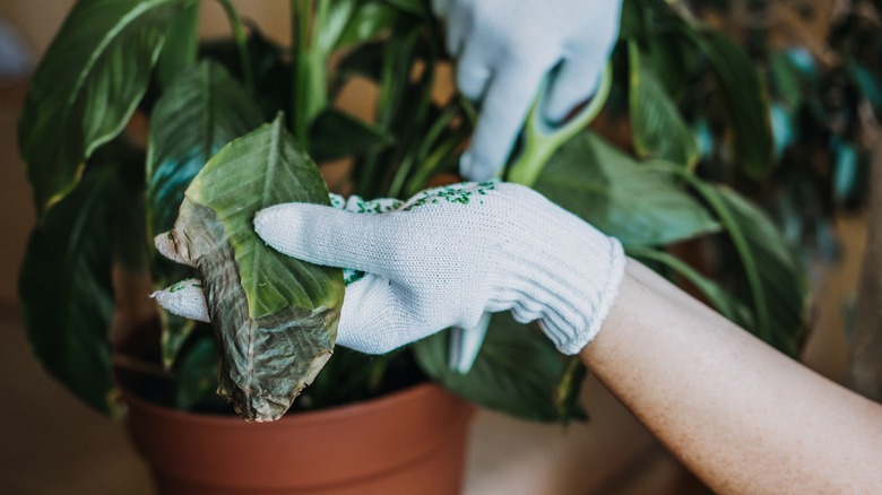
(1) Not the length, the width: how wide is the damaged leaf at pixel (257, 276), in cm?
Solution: 7.8 cm
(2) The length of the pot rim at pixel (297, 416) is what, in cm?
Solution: 19.1 cm
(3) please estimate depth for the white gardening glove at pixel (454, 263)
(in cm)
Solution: 52.6 cm
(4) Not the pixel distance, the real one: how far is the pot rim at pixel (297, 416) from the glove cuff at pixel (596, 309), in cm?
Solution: 19.3 cm
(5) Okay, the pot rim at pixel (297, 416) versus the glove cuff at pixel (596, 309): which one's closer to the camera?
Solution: the glove cuff
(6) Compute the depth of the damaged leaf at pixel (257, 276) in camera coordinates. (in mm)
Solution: 517 mm
